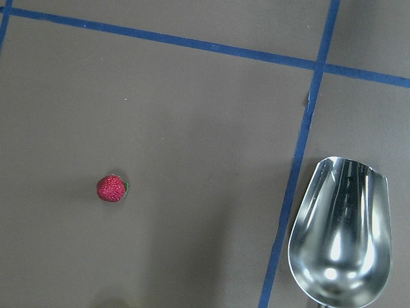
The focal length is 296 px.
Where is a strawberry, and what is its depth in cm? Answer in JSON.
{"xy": [112, 187], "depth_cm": 33.7}
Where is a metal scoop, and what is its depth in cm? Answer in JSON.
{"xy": [339, 238], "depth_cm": 30.9}
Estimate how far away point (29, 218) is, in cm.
37.5
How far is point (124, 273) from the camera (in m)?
0.36
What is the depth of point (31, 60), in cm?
37.9
